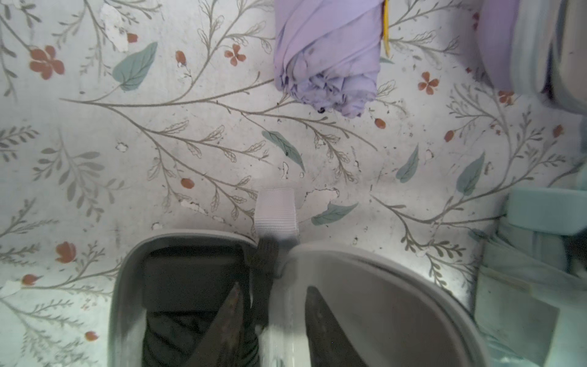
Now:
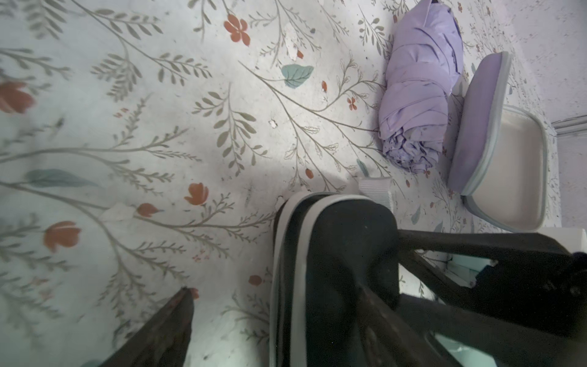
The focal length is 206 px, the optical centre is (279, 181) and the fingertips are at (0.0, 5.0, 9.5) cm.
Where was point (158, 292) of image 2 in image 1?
[63, 340]
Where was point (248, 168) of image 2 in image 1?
[108, 209]
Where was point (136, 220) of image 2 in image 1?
[25, 290]
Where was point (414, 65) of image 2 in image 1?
out of view
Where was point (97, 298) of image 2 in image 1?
[20, 351]
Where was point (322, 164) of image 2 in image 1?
[204, 164]
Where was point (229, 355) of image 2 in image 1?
out of view
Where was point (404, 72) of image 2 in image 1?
out of view
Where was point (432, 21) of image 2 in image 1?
out of view
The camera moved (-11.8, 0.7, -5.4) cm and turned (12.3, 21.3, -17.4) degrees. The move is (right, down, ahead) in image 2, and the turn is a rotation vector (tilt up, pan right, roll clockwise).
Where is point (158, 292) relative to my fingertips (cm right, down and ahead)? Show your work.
Match in image 1: (63, 340)
Lens distortion: small
Corrected for the turn = (63, 340) rotated by (-12.3, -21.3, 17.4) degrees = (-561, 473)
Shift in x = -561 − 158 = -719 px
Pixels from centre = -561 − 279 = -840 px
Depth = (focal length × move right − pixels from centre × move ahead) / shift = (206 × (-11.8) − (-840) × (-5.4)) / (-719) = (-2430.8 − 4536) / (-719) = -6966.8 / (-719) = 9.7 cm
Right of the camera ≈ -5.7 cm
Down from the camera ≈ 4.9 cm
Offset = (right, down, depth) − fingertips = (-5.7, 4.9, 9.7) − (0.0, 5.0, 9.5) = (-5.7, -0.1, 0.2) cm
Between the fingers? no
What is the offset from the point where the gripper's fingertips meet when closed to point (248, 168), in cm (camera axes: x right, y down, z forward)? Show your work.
Match in image 1: (108, 209)
Lens distortion: small
Corrected for the turn = (108, 209) rotated by (-12.3, -21.3, 17.4) degrees = (-114, 182)
Shift in x = -114 − 248 = -362 px
Pixels from centre = -114 − 279 = -393 px
Depth = (focal length × move right − pixels from centre × move ahead) / shift = (206 × (-11.8) − (-393) × (-5.4)) / (-362) = (-2430.8 − 2122.2) / (-362) = -4553 / (-362) = 12.6 cm
Right of the camera = (x − centre x) × depth / focal length = (248 − 279) × 12.6 / 206 = -1.9 cm
Down from the camera = (y − centre y) × depth / focal length = (168 − 181) × 12.6 / 206 = -0.8 cm
Offset = (right, down, depth) − fingertips = (-1.9, -0.8, 12.6) − (0.0, 5.0, 9.5) = (-1.9, -5.8, 3.1) cm
Between the fingers? no
